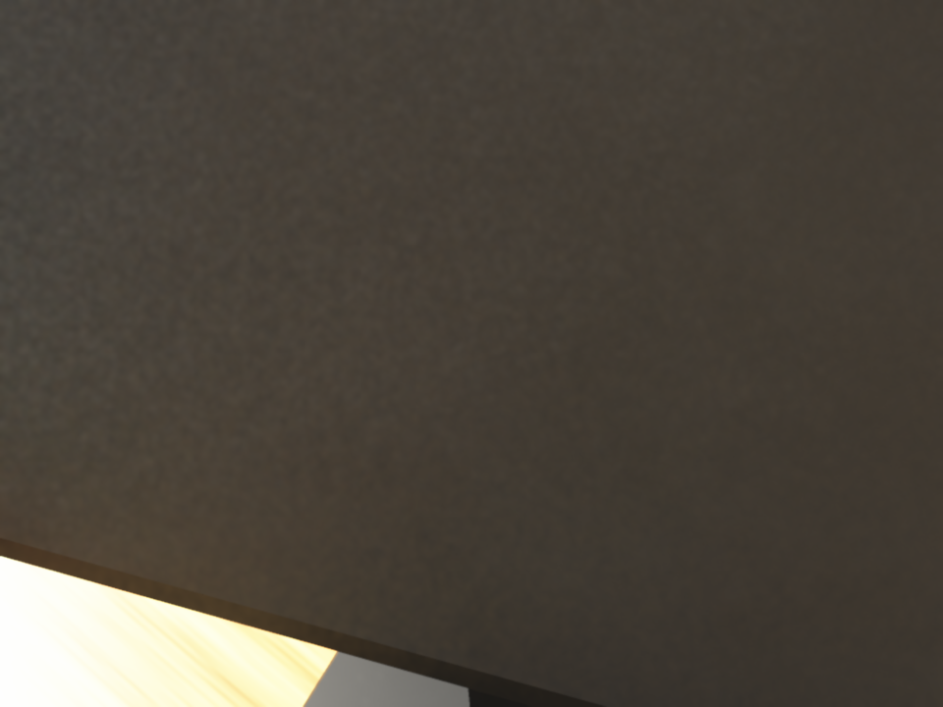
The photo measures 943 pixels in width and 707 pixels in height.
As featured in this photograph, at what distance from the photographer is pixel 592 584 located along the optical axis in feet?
2.176

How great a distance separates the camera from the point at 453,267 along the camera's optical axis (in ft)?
1.982

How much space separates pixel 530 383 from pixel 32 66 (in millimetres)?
171

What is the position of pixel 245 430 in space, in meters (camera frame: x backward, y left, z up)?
(-0.685, 0.072, -0.025)

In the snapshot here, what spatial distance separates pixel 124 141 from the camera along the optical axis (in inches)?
24.64

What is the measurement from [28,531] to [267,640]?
130 millimetres

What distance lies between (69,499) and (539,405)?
0.204 meters

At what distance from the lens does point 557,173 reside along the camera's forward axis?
1.863 feet

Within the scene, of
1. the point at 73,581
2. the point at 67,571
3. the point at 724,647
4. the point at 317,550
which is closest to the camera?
the point at 724,647

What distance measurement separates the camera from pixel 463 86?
0.562 m

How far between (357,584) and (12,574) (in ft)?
0.797

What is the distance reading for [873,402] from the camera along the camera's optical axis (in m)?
0.573

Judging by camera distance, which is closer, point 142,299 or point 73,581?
point 142,299

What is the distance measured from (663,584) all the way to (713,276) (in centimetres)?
12.2

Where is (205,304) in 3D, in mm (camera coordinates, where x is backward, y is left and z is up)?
(-655, 81, 15)

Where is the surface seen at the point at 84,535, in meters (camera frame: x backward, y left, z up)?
(-0.755, 0.136, -0.064)

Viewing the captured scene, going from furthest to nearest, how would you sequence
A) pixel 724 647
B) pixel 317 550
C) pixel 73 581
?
pixel 73 581 > pixel 317 550 > pixel 724 647

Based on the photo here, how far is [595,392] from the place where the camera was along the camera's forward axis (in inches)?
24.09

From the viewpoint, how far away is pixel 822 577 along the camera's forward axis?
2.038ft

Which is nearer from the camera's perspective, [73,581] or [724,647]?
[724,647]

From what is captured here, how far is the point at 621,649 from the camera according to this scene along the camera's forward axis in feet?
2.221

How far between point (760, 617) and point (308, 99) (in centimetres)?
20.5
